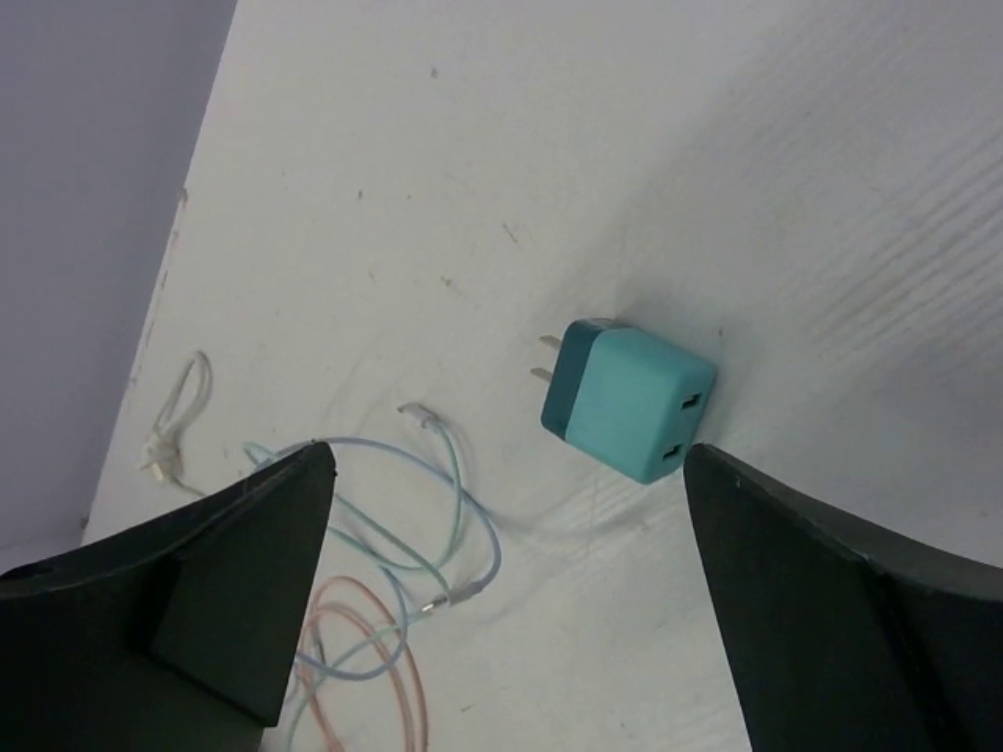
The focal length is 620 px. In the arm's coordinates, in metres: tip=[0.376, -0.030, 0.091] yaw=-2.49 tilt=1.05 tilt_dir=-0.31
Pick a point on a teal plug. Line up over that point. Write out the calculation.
Teal plug: at (629, 392)
Spot straight below the gripper: (637, 433)
Offset right in the image ≈ -0.002 m
Offset up in the image ≈ 0.013 m
Image right, in the arm's axes = (cos(yaw), sin(yaw)) = (cos(-2.49), sin(-2.49)) = (-0.795, -0.606)
Image up, in the arm's axes = (-sin(yaw), cos(yaw)) = (0.606, -0.795)
Move = offset right × image right + offset up × image up = -0.002 × (-0.795, -0.606) + 0.013 × (0.606, -0.795) = (0.009, -0.009) m
New position = tip + move = (0.376, -0.030) + (0.009, -0.009) = (0.385, -0.039) m
Distance to move = √(0.009² + (-0.009)²) = 0.013 m
Already lined up (within 0.02 m)? 0.013 < 0.02, so yes
